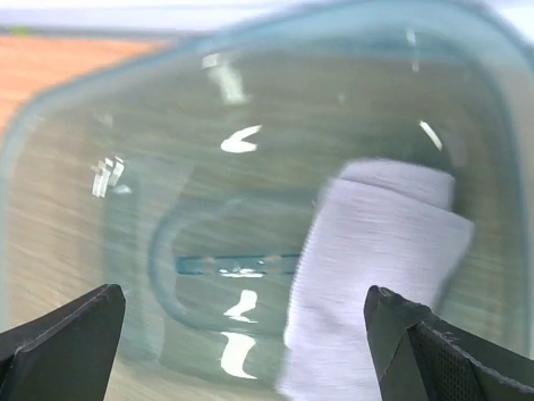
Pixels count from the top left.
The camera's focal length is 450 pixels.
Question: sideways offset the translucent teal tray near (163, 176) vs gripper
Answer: 2.6 inches left.

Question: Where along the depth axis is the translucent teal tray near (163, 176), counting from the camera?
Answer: 14.0 inches.

